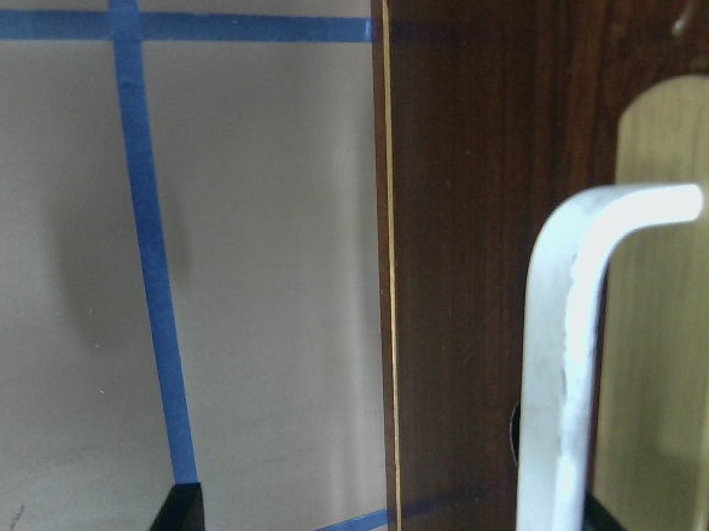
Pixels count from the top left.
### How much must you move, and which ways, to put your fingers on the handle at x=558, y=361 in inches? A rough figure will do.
The arm brings its fingertips to the handle at x=558, y=361 by translating the gripper 1 inch right, 2 inches up and 1 inch back.

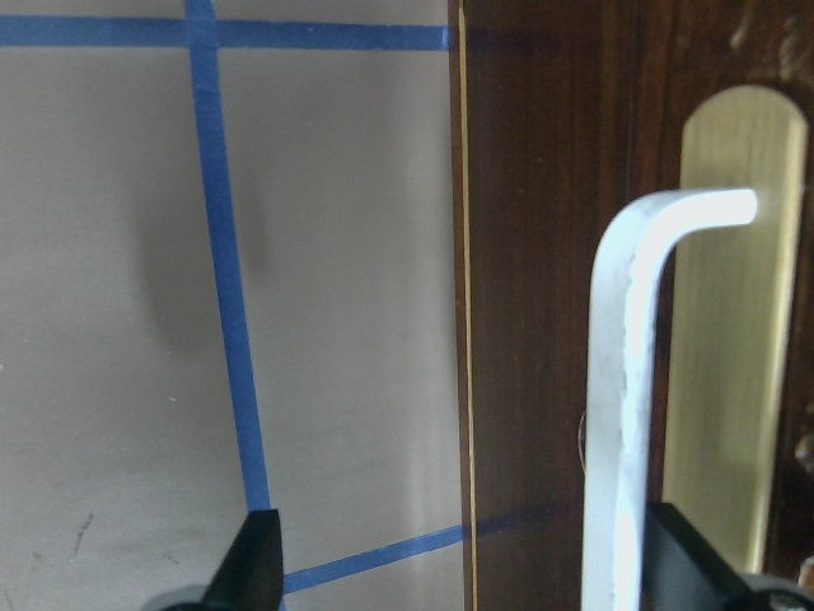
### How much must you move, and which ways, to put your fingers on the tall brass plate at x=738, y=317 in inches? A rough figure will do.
The arm brings its fingertips to the tall brass plate at x=738, y=317 by translating the gripper 2 inches right, 2 inches up and 1 inch back.

